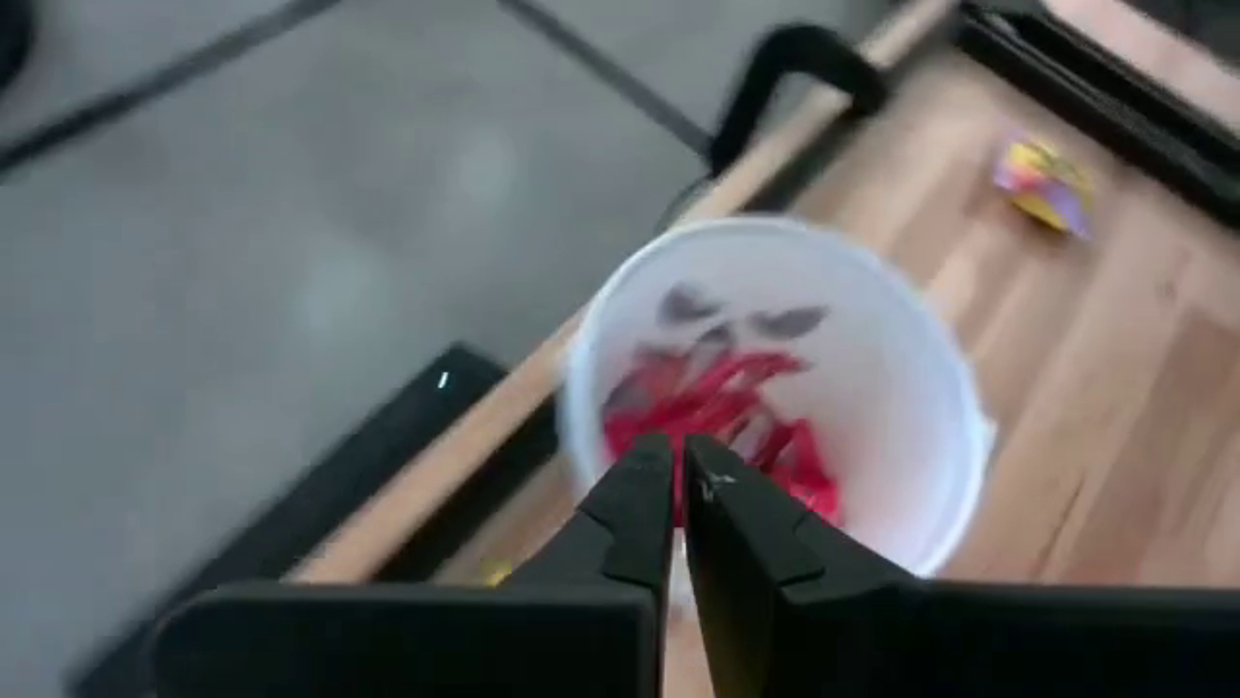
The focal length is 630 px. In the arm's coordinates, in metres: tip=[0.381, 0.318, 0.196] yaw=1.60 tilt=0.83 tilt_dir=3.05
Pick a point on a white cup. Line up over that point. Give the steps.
White cup: at (777, 396)
Spot straight below the gripper: (592, 595)
Gap right in the picture ≈ 0.085 m
Gap up in the picture ≈ 0.087 m
Picture right, in the arm's axes = (cos(yaw), sin(yaw)) = (cos(1.60), sin(1.60)) = (-0.029, 1.000)
Picture up, in the arm's axes = (-sin(yaw), cos(yaw)) = (-1.000, -0.029)
Move = gap right × picture right + gap up × picture up = 0.085 × (-0.029, 1.000) + 0.087 × (-1.000, -0.029) = (-0.089, 0.082) m
Goal = tip + move = (0.381, 0.318) + (-0.089, 0.082) = (0.292, 0.400) m
Distance to move = √((-0.089)² + 0.082²) = 0.121 m
Already lined up (within 0.02 m)? 0.121 ≥ 0.02, so no
